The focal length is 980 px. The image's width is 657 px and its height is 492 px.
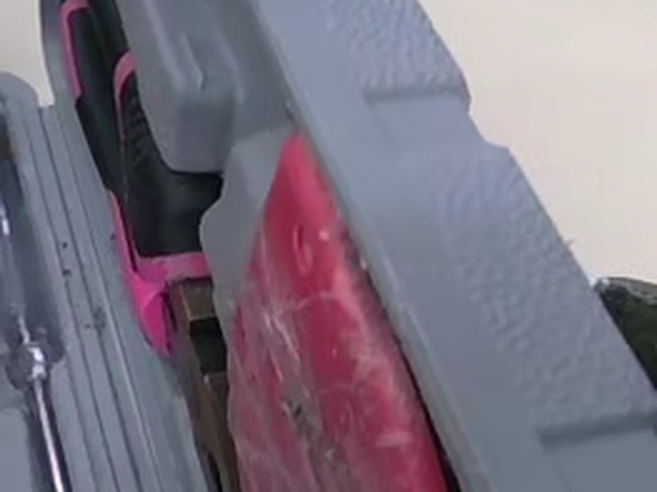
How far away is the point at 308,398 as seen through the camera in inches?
3.34

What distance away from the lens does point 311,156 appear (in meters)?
0.08

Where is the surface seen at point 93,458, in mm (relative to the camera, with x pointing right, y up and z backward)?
(-48, -43, -195)

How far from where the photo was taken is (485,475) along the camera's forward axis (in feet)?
0.22

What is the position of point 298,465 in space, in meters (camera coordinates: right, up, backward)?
(-0.003, -0.021, -0.092)

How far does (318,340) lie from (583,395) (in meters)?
0.02

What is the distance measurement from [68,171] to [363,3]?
155mm

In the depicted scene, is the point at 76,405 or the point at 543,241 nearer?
the point at 543,241

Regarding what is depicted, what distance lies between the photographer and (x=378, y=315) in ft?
0.24

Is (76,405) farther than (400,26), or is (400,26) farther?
(76,405)

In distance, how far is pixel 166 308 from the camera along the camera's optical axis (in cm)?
16.6

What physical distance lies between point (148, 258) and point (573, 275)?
9.8 cm

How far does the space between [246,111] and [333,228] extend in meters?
0.03

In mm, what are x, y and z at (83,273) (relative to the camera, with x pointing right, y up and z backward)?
(-55, -6, -214)

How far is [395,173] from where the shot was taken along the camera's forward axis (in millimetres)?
77

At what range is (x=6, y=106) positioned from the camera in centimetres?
23.8

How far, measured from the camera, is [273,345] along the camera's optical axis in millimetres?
95

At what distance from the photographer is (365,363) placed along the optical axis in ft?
0.24
